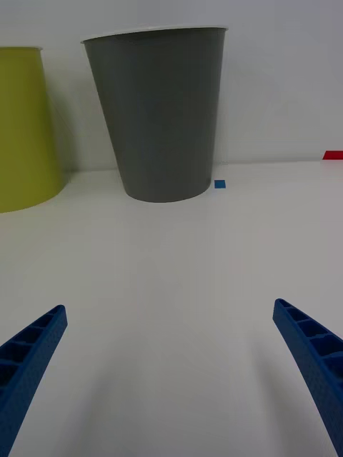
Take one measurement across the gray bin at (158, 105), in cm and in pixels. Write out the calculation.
Actual span: about 22.5 cm
Edges: (154, 30), (166, 201)
Apparent span = sqrt((166 - 154)^2 + (201 - 30)^2) = 171 px
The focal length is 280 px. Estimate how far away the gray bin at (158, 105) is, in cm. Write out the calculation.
Depth = focal length * actual span / apparent span = 280 * 22.5 / 171 = 36.8 cm
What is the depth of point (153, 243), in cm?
35.3
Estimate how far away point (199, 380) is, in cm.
19.9
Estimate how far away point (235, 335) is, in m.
0.230
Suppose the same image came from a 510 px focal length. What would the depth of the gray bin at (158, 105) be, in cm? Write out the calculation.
Depth = focal length * actual span / apparent span = 510 * 22.5 / 171 = 67.1 cm
